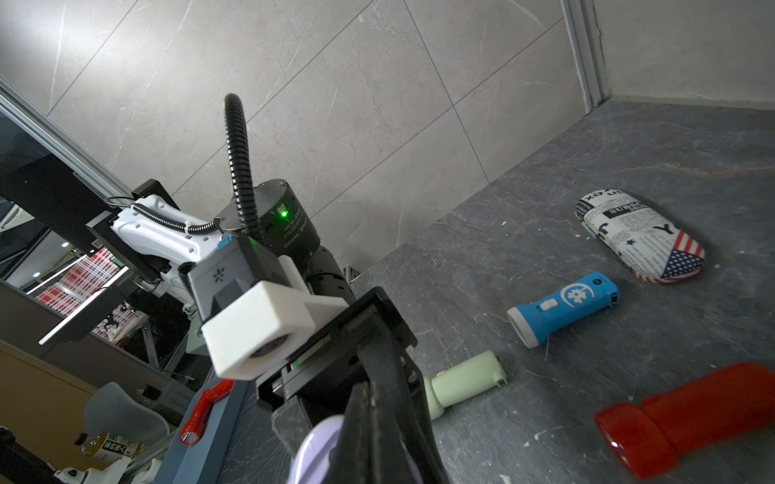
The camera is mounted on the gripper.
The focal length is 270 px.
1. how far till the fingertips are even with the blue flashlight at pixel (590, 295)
approximately 0.192 metres
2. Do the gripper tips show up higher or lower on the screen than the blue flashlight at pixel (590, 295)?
lower
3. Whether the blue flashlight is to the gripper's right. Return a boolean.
true
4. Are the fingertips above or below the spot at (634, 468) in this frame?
above
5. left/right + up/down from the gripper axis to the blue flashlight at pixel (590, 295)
right: 0.247 metres and down: 0.101 metres
